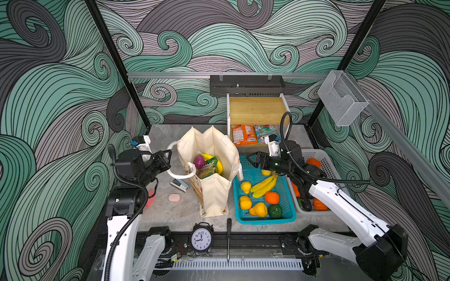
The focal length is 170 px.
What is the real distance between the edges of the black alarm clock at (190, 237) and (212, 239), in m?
0.096
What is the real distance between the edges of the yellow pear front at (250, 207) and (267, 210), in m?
0.082
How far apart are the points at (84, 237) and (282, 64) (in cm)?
123.7
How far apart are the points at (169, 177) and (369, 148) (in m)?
0.891
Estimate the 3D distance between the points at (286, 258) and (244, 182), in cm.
36.5
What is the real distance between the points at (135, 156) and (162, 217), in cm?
50.4
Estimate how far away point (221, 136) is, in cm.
80.0
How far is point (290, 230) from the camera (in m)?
0.795
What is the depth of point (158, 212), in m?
0.846
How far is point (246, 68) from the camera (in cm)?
95.7
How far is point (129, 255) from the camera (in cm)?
39.7
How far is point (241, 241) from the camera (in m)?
0.769
